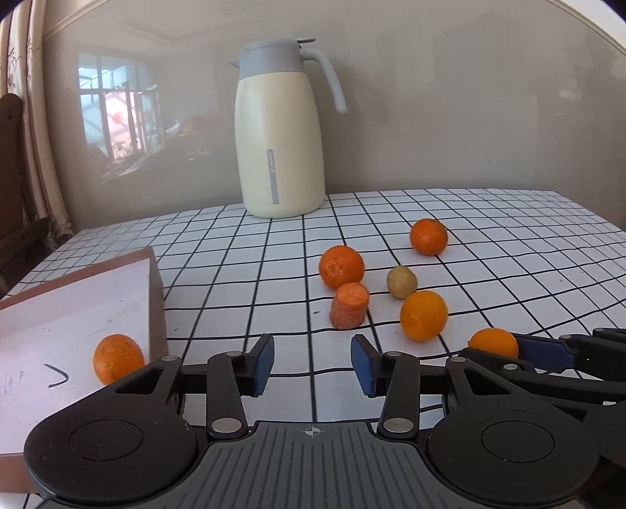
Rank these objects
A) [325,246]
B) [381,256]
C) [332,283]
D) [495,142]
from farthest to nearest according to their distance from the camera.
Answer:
[495,142] → [325,246] → [381,256] → [332,283]

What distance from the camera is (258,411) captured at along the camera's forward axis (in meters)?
0.154

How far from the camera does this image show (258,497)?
0.040 metres

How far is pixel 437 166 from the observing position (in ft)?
1.703

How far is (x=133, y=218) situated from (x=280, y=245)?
415mm

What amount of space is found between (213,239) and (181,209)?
22.7cm

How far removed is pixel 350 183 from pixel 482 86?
0.361 metres

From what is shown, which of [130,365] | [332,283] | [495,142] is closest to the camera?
[130,365]

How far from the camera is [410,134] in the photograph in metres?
0.490

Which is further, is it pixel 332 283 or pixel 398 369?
pixel 332 283

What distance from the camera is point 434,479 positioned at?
1.66 inches

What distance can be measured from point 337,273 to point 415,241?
0.108m

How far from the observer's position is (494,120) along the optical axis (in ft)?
1.537

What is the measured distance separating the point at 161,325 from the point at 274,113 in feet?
0.983

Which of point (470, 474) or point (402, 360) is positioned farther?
point (402, 360)

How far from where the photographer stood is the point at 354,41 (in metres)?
0.404

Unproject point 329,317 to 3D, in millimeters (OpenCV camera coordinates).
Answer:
(12, 35, 217)

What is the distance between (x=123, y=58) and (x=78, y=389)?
0.602 metres

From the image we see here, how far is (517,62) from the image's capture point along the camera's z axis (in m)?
0.396

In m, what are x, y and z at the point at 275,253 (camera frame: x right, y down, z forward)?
(-0.043, -0.020, 0.329)

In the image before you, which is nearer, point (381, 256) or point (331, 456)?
point (331, 456)

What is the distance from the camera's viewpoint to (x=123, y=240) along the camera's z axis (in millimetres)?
415

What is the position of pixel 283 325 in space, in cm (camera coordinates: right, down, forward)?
(-2.3, 4.2, 22.0)
